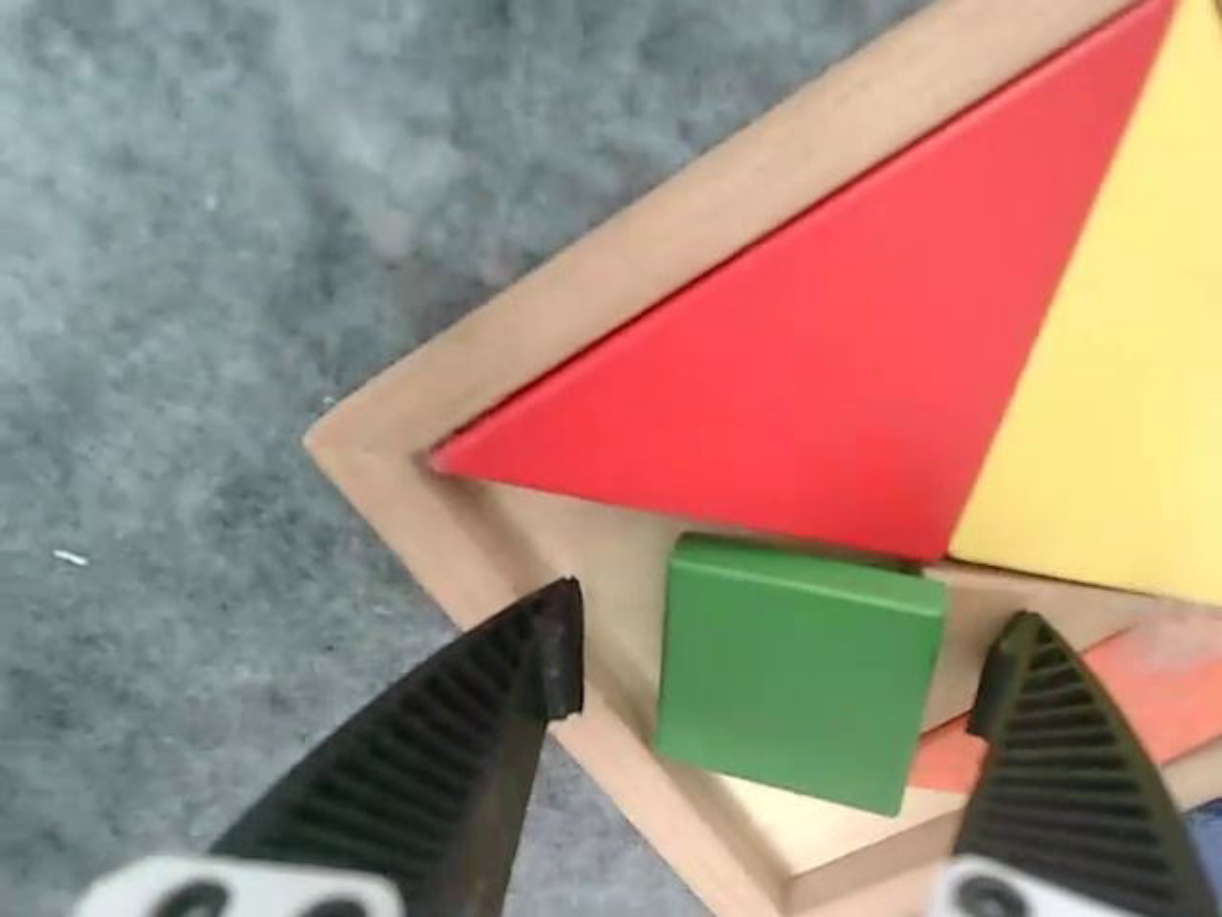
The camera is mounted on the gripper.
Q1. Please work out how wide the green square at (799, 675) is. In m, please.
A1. Approximately 0.035 meters

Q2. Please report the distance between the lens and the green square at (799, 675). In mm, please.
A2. Approximately 116 millimeters

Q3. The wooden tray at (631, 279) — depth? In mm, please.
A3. Approximately 100 millimeters

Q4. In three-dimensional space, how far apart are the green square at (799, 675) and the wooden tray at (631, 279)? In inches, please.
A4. Approximately 2.3 inches

